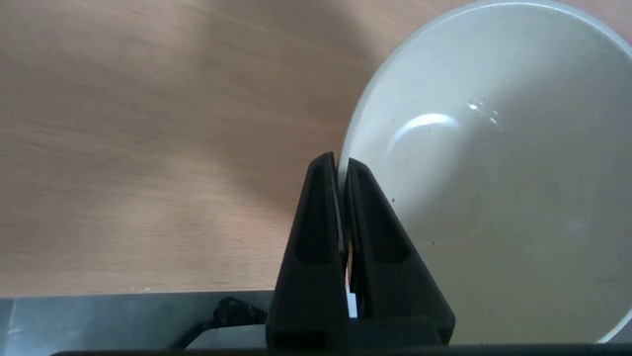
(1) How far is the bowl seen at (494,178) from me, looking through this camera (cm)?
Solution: Roughly 17.0 cm from the viewpoint.
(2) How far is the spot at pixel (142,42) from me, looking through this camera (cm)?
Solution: Roughly 14.3 cm from the viewpoint.
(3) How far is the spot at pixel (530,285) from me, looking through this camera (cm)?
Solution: Roughly 15.3 cm from the viewpoint.
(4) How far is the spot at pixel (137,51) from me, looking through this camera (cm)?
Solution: Roughly 14.1 cm from the viewpoint.
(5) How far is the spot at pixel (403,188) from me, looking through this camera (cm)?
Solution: Roughly 16.4 cm from the viewpoint.
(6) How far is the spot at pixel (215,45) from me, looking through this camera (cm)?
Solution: Roughly 16.0 cm from the viewpoint.
